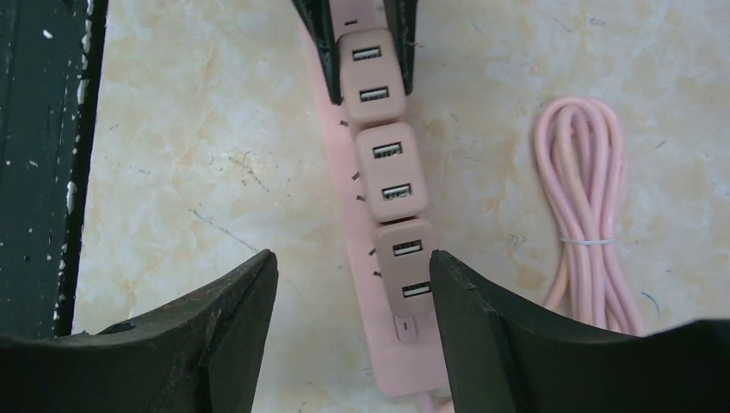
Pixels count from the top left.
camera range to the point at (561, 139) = 235 mm
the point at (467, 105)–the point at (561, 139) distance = 64 mm
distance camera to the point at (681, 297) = 242 mm
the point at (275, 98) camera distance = 230 mm
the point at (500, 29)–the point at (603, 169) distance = 111 mm
